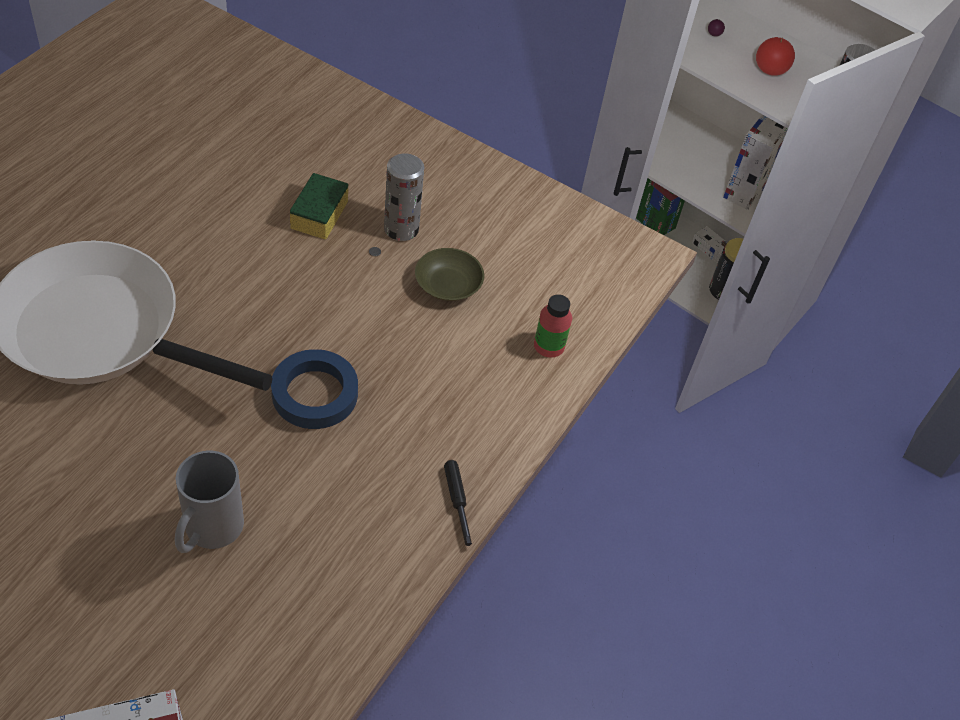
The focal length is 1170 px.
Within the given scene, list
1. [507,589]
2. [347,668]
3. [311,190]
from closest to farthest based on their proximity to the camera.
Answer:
[347,668] → [311,190] → [507,589]

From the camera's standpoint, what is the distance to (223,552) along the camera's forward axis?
140.5cm

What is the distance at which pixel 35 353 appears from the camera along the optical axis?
5.085ft

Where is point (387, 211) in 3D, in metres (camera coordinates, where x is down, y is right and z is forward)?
(-0.218, -0.136, 1.710)

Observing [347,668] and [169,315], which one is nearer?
[347,668]

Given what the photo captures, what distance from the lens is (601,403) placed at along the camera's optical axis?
2.553m

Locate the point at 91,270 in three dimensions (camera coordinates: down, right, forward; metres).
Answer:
(-0.126, -0.546, 1.639)

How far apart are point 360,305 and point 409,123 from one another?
0.400m

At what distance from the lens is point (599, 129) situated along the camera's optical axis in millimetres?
2543

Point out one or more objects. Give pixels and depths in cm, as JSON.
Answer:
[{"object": "bottle", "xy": [553, 327], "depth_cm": 158.9}, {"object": "pan", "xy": [96, 316], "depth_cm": 159.8}]

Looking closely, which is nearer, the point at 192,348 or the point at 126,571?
the point at 126,571

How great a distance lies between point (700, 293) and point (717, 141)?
35.9 cm

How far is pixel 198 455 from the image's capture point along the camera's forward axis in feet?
4.467

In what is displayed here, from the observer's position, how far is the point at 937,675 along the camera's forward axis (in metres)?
2.237

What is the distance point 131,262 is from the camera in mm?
1631

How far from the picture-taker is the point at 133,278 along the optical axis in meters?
1.637

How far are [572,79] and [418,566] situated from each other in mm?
2105

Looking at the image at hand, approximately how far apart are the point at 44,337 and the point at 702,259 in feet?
5.628
